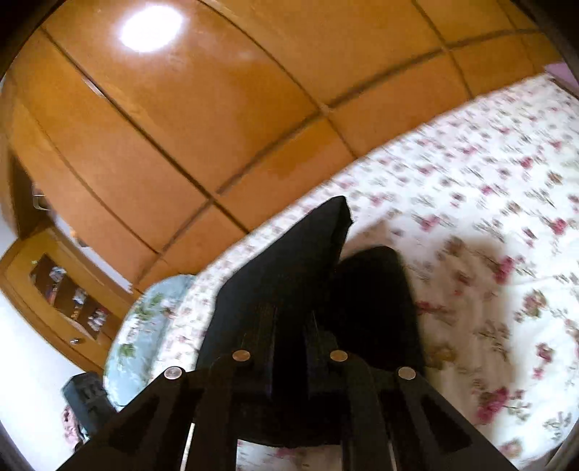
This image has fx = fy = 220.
distance from camera to the point at (135, 378)? Tell me briefly.
The point at (135, 378) is at a depth of 47.8 centimeters.
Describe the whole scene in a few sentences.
The view is tilted, with a dark gripper reaching in from the bottom edge towards a black object on a white surface patterned with reddish flowers. Behind it are glossy orange-brown wooden panels, with a light reflecting off them near the top. More wooden furniture and a small dark object are at the left.
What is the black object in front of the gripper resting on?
It is resting on a white floral-patterned surface.
The orange panelled wooden wardrobe at (202, 120) or the point at (110, 328): which one is nearer the camera? Use a full sentence.
Of the point at (110, 328) and the orange panelled wooden wardrobe at (202, 120), the one nearer the lens is the orange panelled wooden wardrobe at (202, 120).
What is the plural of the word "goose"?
The plural of "goose" is "geese".
Estimate the camera's range to the point at (162, 113). Use a full sentence.
The image puts the point at (162, 113) at a depth of 43.1 centimeters.
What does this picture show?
It shows a dark gripper close to a black object on floral fabric, beside shiny brown wooden panels.
